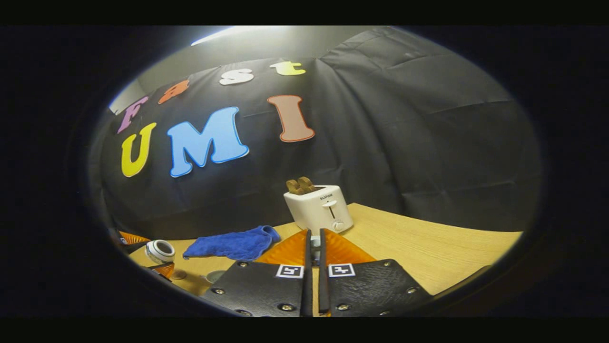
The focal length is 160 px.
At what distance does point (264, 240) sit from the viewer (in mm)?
478

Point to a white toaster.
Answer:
[320, 207]

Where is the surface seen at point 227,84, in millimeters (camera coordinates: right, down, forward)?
(-331, -522, 506)

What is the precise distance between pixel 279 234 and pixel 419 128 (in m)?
0.63

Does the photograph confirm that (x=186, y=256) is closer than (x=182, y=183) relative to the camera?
Yes

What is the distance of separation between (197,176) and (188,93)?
0.48 metres

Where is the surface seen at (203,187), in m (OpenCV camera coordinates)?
(-0.375, 0.006, 0.525)

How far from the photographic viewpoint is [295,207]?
0.43 meters

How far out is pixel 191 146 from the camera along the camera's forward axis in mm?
485

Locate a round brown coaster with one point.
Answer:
[180,274]

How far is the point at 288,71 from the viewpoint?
0.56 metres

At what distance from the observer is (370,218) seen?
41.8 centimetres

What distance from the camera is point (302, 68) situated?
56.7cm

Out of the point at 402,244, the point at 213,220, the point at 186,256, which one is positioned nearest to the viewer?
the point at 402,244

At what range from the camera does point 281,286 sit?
0.06 m

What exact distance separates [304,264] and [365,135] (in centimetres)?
55.5

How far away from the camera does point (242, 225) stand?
59.1 cm

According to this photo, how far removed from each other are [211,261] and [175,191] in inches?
14.79

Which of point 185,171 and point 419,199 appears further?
point 185,171
